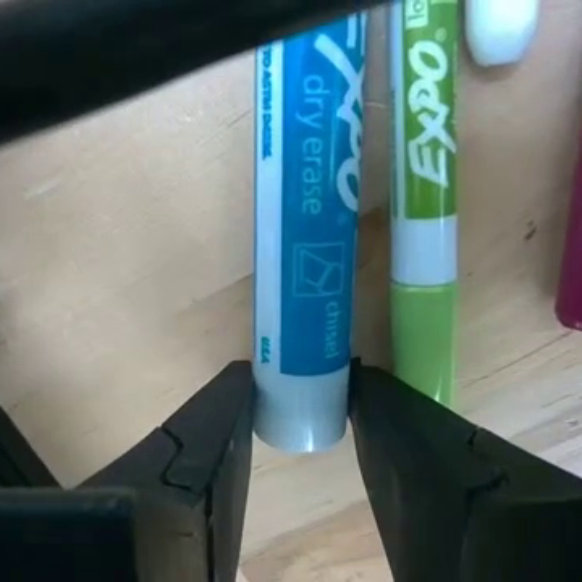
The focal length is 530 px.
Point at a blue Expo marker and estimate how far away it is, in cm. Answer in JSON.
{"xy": [303, 193], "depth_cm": 8.3}
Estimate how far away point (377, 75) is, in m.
0.09
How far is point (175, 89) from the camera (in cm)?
9.7
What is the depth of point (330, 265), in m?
0.09
